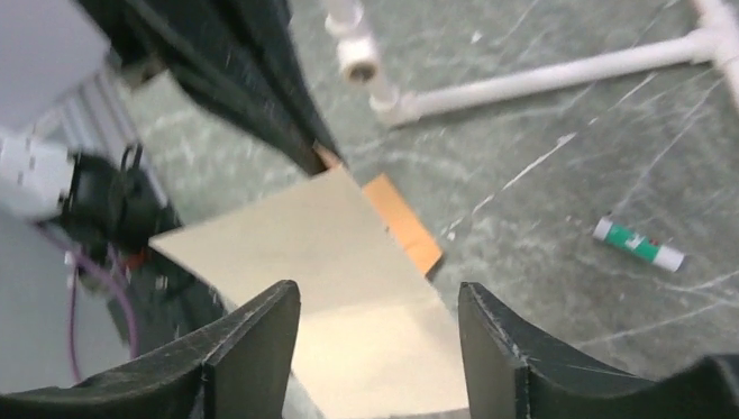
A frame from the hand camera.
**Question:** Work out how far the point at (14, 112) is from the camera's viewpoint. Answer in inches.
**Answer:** Around 29.4 inches

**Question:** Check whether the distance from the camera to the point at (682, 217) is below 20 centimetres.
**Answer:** No

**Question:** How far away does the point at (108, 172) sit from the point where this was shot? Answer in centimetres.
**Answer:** Around 53.4 centimetres

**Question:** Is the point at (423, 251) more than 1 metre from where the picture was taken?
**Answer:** No

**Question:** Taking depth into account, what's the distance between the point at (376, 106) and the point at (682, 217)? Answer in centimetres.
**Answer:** Around 33.6 centimetres

